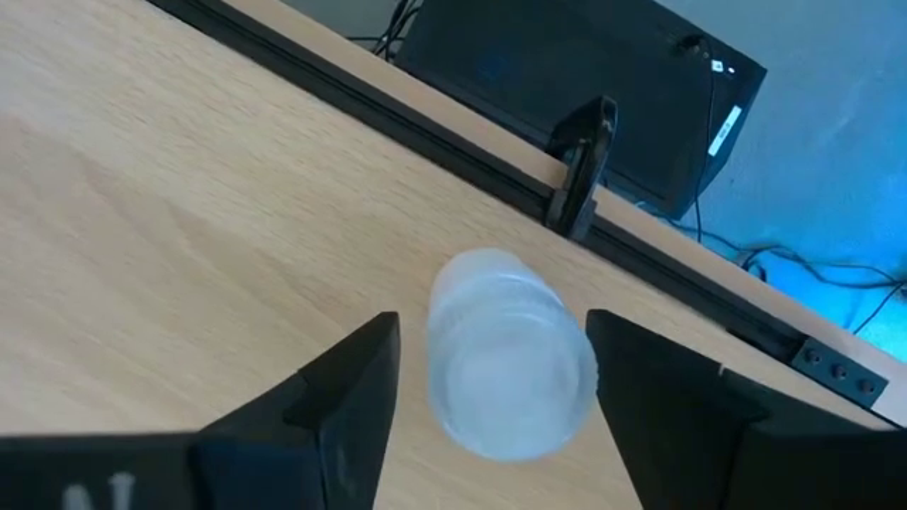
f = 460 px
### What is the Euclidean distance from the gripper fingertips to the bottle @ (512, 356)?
2.0 cm

